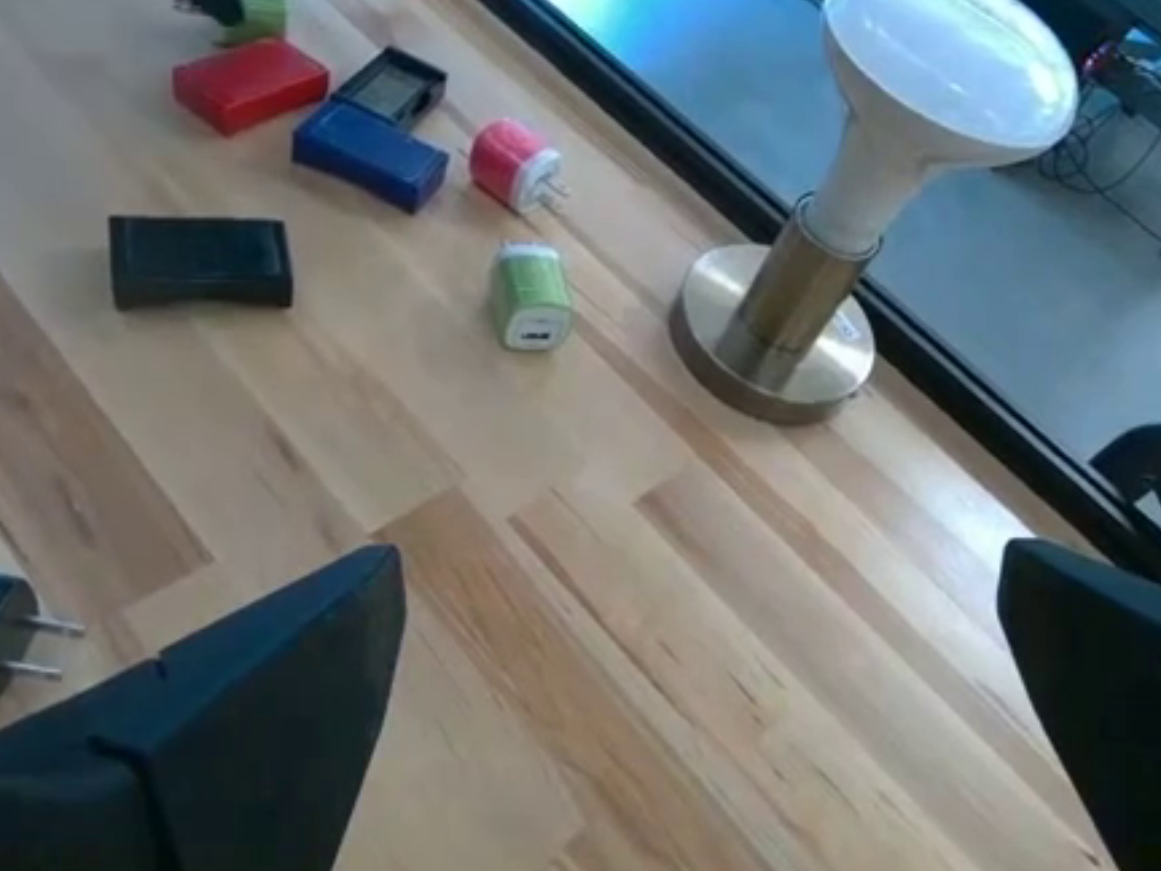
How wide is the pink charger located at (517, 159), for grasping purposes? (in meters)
around 0.044 meters
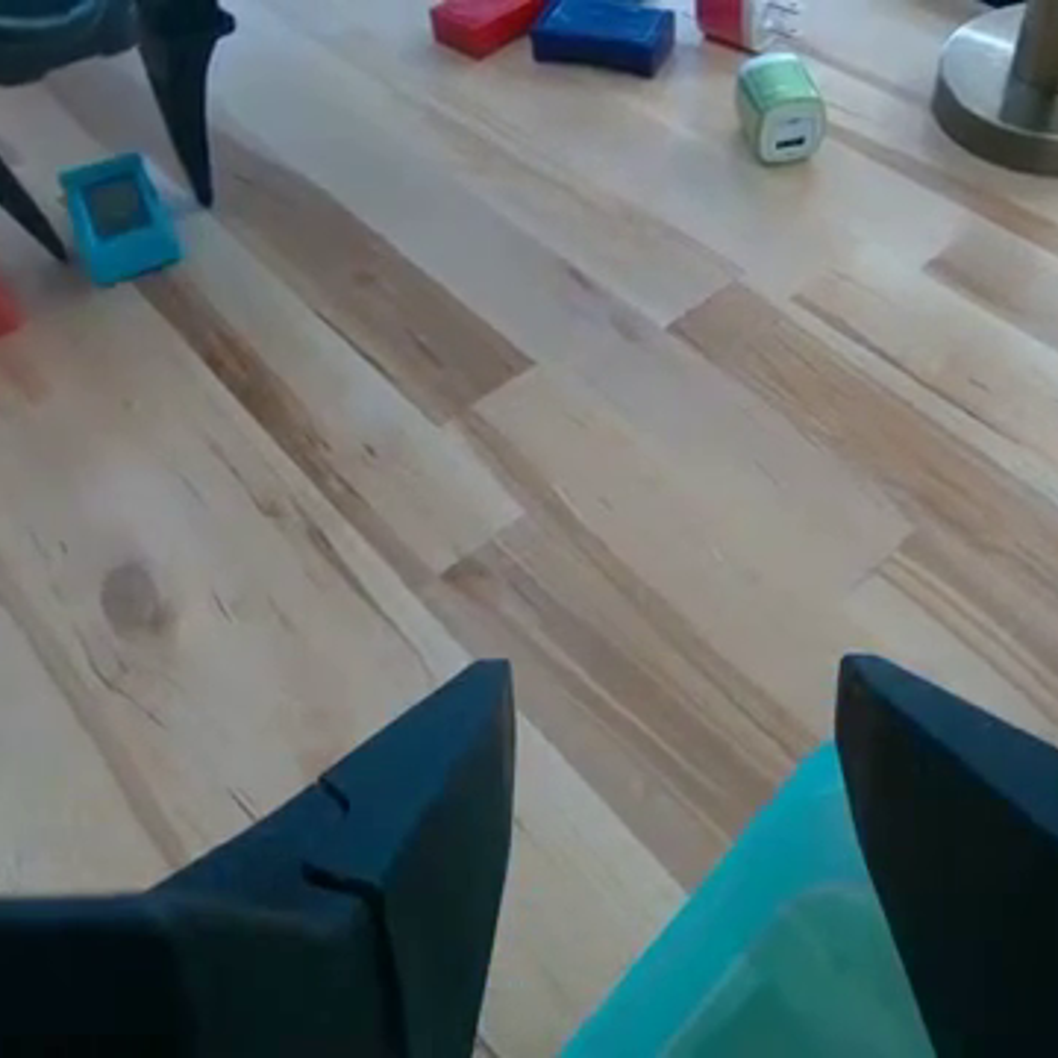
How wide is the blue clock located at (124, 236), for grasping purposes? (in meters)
around 0.034 meters
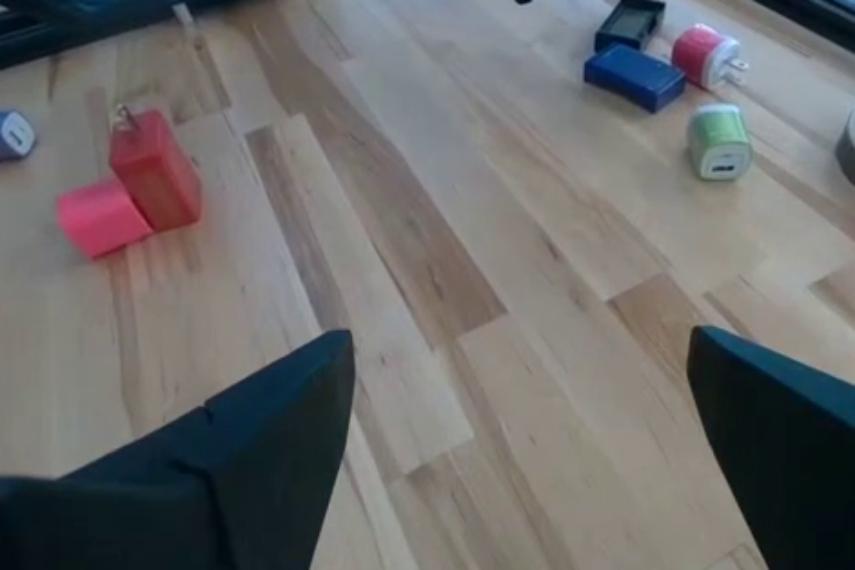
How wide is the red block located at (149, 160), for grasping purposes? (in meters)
around 0.041 meters
